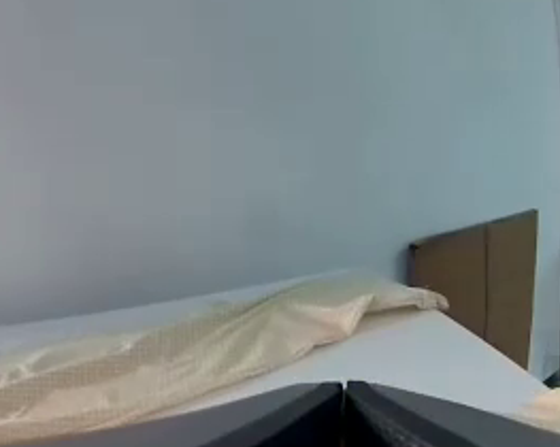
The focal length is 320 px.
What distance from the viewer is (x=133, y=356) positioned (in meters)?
0.346

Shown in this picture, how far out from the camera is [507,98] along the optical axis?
80.4 cm

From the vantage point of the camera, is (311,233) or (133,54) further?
(311,233)

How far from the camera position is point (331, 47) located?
64.7 centimetres

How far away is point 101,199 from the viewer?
0.585 m

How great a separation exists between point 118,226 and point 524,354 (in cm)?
144.8

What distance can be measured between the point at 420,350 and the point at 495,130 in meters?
0.832

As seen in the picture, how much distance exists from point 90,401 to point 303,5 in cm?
75.3

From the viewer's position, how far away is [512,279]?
2.962ft

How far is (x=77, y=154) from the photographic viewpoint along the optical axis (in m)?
0.563

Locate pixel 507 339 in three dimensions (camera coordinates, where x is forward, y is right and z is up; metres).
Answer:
(0.944, 0.818, -0.434)

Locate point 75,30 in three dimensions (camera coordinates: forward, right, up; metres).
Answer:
(0.522, -0.393, 0.351)

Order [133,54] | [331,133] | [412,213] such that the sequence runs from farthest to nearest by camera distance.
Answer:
[412,213], [331,133], [133,54]

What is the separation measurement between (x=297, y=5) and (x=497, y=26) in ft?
2.142

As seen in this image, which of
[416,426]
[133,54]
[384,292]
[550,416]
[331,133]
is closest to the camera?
[416,426]

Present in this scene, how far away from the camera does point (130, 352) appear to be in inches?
13.80

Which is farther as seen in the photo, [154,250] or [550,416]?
[154,250]

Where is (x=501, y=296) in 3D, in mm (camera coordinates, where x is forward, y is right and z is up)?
(893, 731, -250)

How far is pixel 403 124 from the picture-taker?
723mm

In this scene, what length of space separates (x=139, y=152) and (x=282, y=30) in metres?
0.370

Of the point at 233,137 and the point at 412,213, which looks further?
the point at 412,213

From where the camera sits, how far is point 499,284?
2.892ft

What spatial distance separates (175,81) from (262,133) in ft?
0.635
